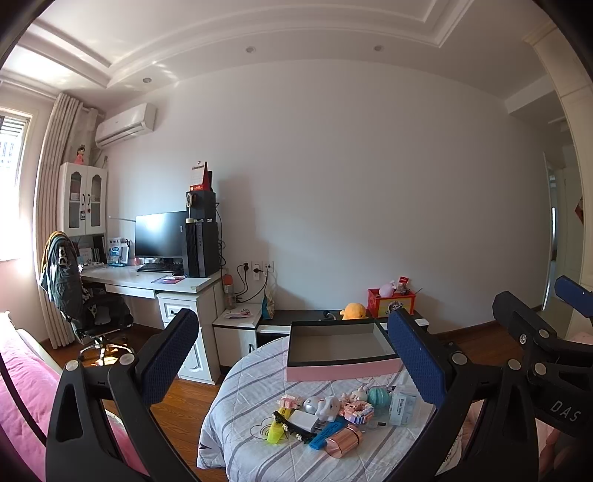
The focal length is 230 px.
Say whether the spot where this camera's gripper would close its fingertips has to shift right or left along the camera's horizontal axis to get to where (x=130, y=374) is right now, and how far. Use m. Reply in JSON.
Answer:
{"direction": "left", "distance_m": 0.057}

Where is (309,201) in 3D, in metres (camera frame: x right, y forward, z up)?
(0.138, 1.687, 0.313)

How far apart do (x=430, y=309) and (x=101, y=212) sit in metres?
3.36

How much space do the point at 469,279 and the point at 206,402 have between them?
92.17 inches

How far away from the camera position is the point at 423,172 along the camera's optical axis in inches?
63.07

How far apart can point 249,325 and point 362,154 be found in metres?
1.50

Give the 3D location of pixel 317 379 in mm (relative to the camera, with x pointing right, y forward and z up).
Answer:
(63, 474, -323)

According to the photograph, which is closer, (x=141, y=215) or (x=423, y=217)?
(x=423, y=217)

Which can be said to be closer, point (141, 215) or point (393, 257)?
point (393, 257)

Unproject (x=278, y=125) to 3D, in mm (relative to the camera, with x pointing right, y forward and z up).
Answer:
(-105, 1663, 949)

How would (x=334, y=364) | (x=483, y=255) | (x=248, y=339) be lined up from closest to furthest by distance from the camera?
1. (x=334, y=364)
2. (x=248, y=339)
3. (x=483, y=255)

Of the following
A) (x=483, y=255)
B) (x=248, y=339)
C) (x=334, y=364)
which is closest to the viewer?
(x=334, y=364)

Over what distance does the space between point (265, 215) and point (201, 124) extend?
1.03m

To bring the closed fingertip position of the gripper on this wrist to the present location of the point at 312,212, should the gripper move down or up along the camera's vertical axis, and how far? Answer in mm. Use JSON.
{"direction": "up", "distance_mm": 267}

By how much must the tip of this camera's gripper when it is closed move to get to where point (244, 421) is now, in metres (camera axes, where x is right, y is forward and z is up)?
(-0.091, 0.205, -0.308)

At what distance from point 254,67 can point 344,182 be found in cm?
138.3

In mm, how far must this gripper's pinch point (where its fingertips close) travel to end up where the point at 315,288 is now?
1634

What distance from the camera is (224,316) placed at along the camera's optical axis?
1488 mm

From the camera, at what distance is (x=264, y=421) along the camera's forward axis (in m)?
0.34

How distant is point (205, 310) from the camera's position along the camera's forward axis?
1.33 meters

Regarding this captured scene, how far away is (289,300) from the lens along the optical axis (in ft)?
5.73

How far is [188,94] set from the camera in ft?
5.55

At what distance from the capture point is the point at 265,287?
1641mm

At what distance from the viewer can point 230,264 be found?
175.7cm

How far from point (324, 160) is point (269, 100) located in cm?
71.8

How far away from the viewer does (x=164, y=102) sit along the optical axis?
5.625 feet

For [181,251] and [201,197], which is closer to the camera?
[201,197]
